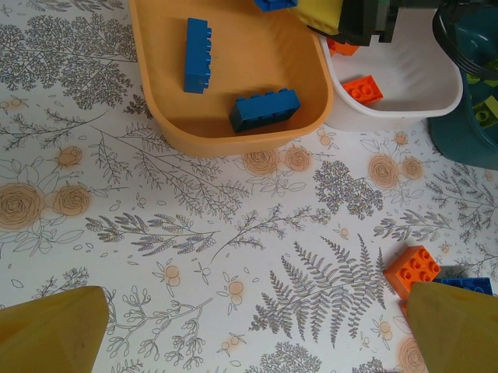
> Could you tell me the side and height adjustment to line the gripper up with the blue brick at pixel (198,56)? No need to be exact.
left by 2 inches / up by 2 inches
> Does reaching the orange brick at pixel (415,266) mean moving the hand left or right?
right
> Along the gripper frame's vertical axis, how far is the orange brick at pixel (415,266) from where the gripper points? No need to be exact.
down by 5 inches
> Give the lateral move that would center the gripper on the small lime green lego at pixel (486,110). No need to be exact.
right by 12 inches
